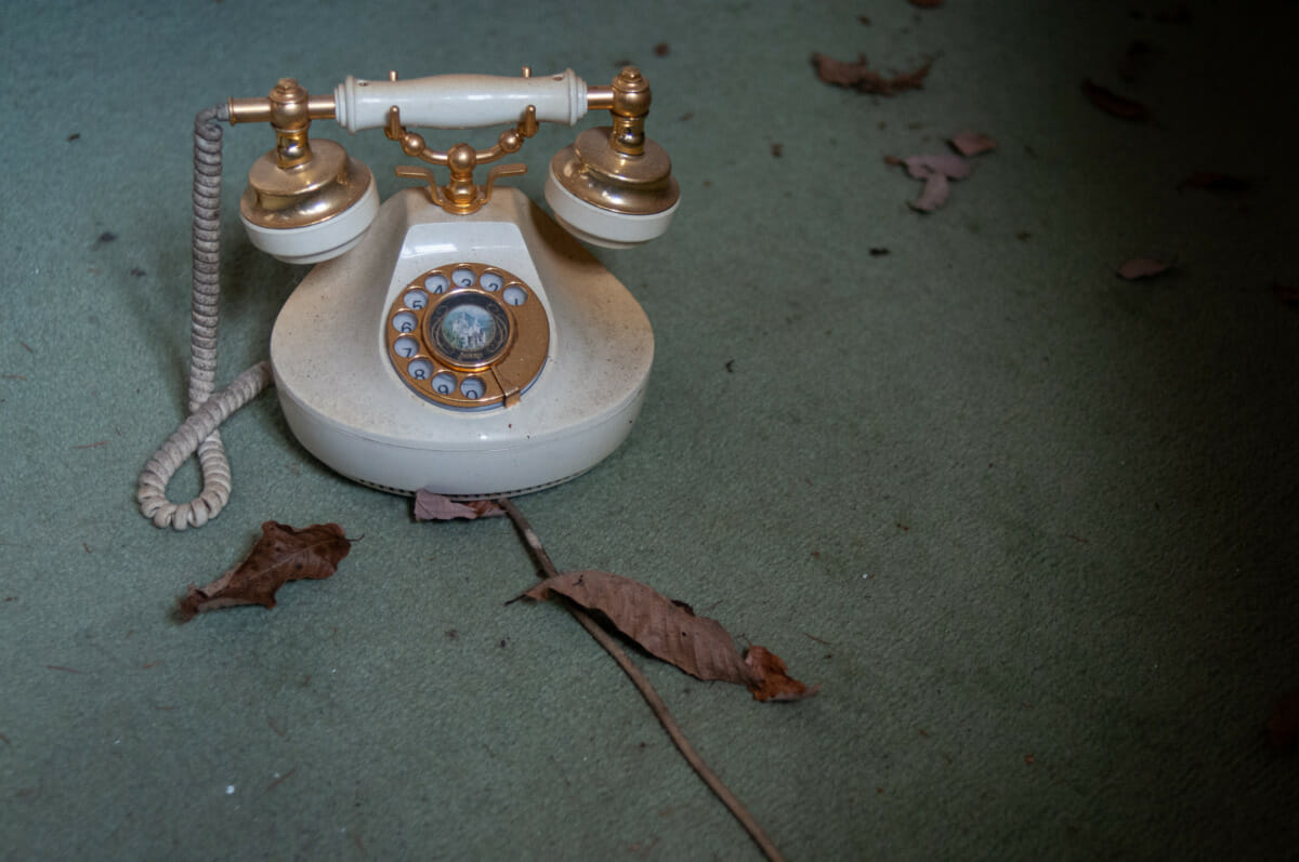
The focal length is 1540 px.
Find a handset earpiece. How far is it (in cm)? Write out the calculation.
Location: (304, 187)
Opposite edges: (277, 84), (324, 260)
Size in the image = √((324 - 277)² + (260 - 84)²) = 182 px
True size ≈ 9.6 cm
Distance from the camera = focal length × true size / size in the image = 1540 × 9.6 / 182 = 81.2 cm
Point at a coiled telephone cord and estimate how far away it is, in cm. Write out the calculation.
Location: (201, 357)
Opposite edges: (189, 525), (221, 104)
Size in the image = √((221 - 189)² + (525 - 104)²) = 422 px
True size ≈ 25.0 cm
Distance from the camera = focal length × true size / size in the image = 1540 × 25.0 / 422 = 91.2 cm
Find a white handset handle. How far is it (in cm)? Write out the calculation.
Location: (459, 101)
Opposite edges: (333, 105), (586, 97)
Size in the image = √((586 - 333)² + (105 - 97)²) = 253 px
True size ≈ 13.4 cm
Distance from the camera = focal length × true size / size in the image = 1540 × 13.4 / 253 = 81.6 cm
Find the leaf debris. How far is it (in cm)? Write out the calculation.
Location: (674, 633)
Opposite edges: (547, 578), (810, 694)
Size in the image = √((810 - 547)² + (694 - 578)²) = 287 px
True size ≈ 16.2 cm
Distance from the camera = focal length × true size / size in the image = 1540 × 16.2 / 287 = 86.9 cm
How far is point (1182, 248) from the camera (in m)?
1.214
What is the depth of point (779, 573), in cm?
92.0
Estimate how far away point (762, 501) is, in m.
0.963
